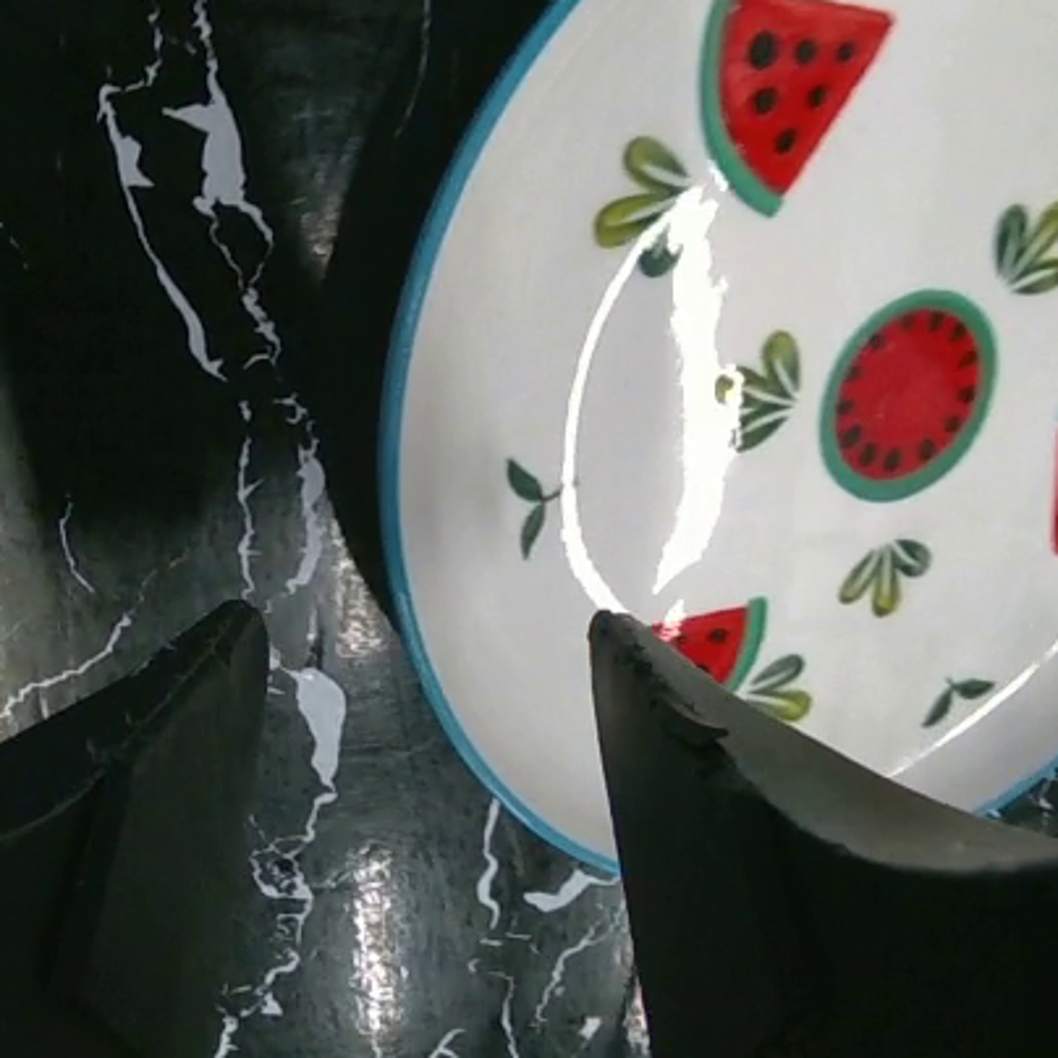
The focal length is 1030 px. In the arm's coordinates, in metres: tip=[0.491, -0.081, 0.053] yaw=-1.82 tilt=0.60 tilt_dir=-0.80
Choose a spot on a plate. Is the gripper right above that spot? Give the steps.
Plate: pixel (836, 341)
Spot straight below the gripper: (395, 574)
Offset right in the image ≈ 0.085 m
Offset up in the image ≈ 0.033 m
Image right, in the arm's axes = (cos(yaw), sin(yaw)) = (cos(-1.82), sin(-1.82)) = (-0.247, -0.969)
Image up, in the arm's axes = (-sin(yaw), cos(yaw)) = (0.969, -0.247)
Move = offset right × image right + offset up × image up = 0.085 × (-0.247, -0.969) + 0.033 × (0.969, -0.247) = (0.011, -0.091) m
New position = tip + move = (0.491, -0.081) + (0.011, -0.091) = (0.502, -0.172) m
Distance to move = √(0.011² + (-0.091)²) = 0.092 m
Lined up (within 0.02 m)? 0.092 ≥ 0.02, so no
